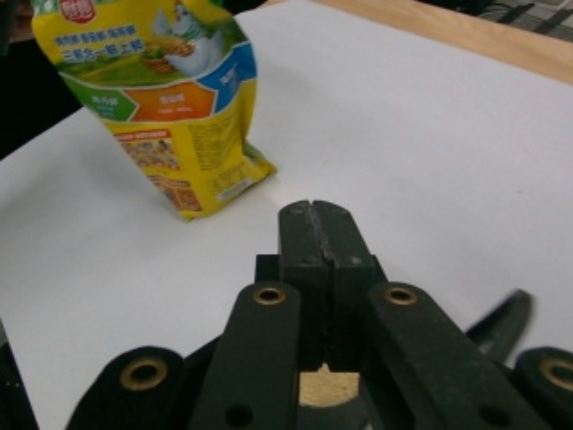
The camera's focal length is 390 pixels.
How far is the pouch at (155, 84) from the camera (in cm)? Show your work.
Real size ~ 12.3 cm
Edge pixels: (103, 123), (239, 23)
Size in the image = sqrt((239 - 103)**2 + (123 - 23)**2) = 169 px
Distance = focal length * real size / size in the image = 390 * 12.3 / 169 = 28.4 cm
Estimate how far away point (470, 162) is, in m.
0.32
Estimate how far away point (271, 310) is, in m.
0.07
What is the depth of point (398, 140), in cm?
35.2
